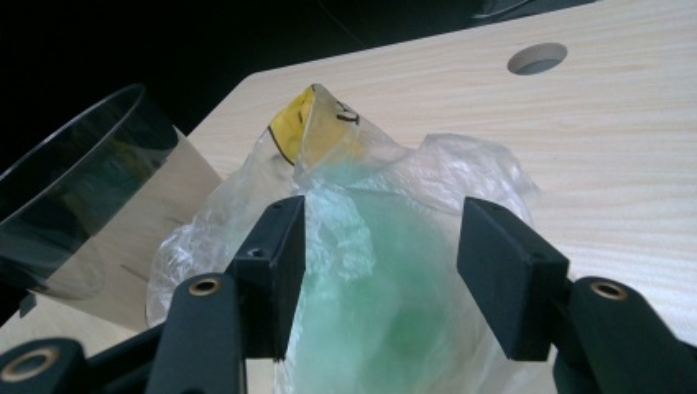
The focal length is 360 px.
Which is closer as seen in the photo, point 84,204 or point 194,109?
point 84,204

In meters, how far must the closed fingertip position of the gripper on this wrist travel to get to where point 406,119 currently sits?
0.263

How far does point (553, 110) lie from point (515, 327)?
0.250m

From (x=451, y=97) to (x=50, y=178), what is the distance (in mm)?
372

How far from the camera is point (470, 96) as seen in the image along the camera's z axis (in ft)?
1.090

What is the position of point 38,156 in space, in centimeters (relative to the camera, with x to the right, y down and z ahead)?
(-26.7, -3.4, 30.6)

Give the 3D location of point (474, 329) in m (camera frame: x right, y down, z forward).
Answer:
(0.060, 0.063, 0.170)

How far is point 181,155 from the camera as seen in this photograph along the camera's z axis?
0.861 feet

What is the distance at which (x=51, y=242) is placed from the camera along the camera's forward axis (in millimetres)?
205

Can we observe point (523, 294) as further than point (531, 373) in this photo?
No

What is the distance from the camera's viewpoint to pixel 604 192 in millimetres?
211

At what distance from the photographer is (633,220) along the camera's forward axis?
0.193 metres

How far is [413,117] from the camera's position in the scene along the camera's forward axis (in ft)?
1.158

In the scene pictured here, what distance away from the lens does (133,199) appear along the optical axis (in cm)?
23.0

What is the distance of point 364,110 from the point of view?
405 mm

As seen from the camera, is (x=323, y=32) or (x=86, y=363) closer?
(x=86, y=363)

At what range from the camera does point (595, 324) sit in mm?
58

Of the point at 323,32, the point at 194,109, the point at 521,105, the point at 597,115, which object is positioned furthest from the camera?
the point at 323,32

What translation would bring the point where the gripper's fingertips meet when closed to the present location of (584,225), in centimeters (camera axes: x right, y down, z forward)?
(12.7, 1.0, 9.2)

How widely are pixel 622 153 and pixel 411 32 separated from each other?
1575 mm

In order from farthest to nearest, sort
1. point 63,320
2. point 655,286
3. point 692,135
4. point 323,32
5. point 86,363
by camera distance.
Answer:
point 323,32, point 63,320, point 692,135, point 655,286, point 86,363

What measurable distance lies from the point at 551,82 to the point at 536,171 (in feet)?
0.326

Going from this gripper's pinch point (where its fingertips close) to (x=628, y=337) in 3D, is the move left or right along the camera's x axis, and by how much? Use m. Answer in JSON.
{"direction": "right", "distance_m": 0.035}

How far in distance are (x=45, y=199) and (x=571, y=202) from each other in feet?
1.000

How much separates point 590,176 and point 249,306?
23.1cm

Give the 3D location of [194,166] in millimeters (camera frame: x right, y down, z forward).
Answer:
(-117, -23, 272)

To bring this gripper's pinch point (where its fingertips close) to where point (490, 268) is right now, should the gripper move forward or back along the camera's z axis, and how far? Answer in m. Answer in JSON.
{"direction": "back", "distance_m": 0.024}
